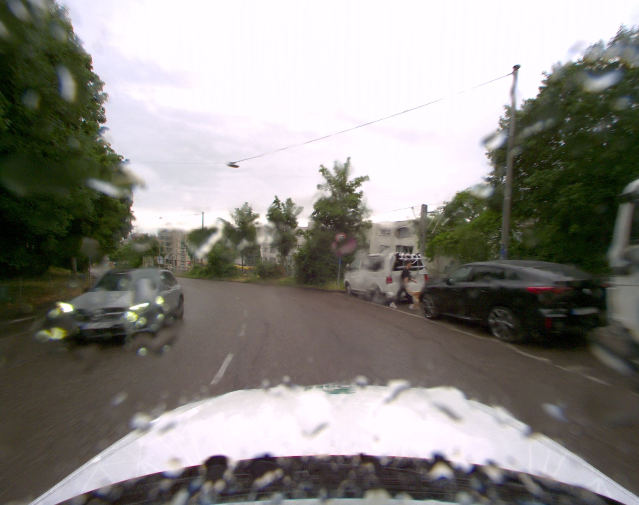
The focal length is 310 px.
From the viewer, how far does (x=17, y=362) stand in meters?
5.58

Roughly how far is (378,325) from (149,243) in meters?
74.1

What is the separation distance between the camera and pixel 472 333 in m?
6.54

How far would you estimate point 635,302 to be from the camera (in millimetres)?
3313

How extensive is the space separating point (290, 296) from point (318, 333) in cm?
919

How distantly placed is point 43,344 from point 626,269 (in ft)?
34.2

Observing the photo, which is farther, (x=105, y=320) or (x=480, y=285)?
(x=105, y=320)

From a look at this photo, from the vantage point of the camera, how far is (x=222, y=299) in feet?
53.0

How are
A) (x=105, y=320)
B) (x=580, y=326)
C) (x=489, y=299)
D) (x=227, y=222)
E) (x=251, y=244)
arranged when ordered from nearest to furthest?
(x=580, y=326)
(x=489, y=299)
(x=105, y=320)
(x=227, y=222)
(x=251, y=244)

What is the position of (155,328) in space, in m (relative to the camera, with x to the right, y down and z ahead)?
(-4.01, 1.83, 7.48)

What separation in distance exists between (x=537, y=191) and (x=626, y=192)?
68.8ft

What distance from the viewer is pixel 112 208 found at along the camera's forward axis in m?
15.3

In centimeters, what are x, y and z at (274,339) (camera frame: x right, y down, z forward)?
(-99, 188, 667)

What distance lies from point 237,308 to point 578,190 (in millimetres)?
20402

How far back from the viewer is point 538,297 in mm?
5186

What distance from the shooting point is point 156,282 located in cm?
919

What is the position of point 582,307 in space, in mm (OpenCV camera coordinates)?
(4489, 924, 5082)

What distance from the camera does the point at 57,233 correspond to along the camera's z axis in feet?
40.3

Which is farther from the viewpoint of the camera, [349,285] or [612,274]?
[349,285]

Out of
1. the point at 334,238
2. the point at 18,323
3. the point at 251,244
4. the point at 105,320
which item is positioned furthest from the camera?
the point at 251,244

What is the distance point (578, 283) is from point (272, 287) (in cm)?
1930

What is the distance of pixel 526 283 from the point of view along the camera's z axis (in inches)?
216

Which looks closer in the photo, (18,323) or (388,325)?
(388,325)
